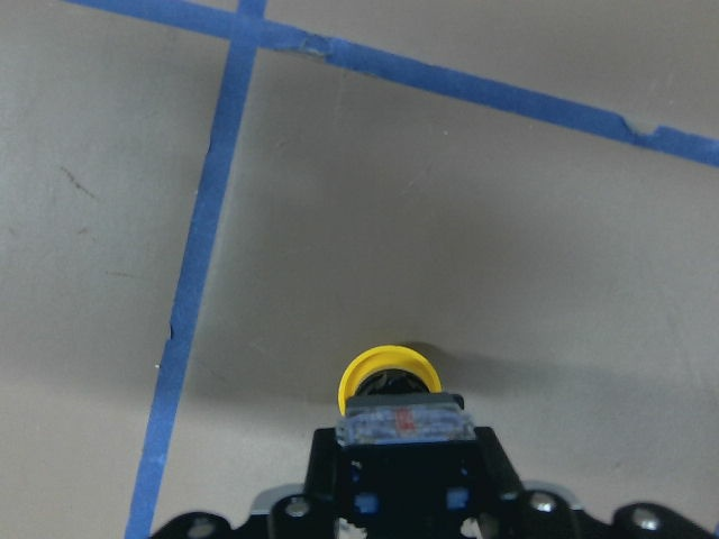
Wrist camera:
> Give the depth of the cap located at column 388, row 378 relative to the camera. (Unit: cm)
About 18.4 cm.
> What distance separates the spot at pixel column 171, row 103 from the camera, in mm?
About 199 mm.
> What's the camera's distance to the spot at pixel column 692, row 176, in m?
About 0.205 m.
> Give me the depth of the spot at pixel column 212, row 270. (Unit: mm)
About 205 mm.
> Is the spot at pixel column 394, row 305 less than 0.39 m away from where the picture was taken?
Yes.
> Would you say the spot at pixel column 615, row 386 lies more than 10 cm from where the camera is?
Yes.
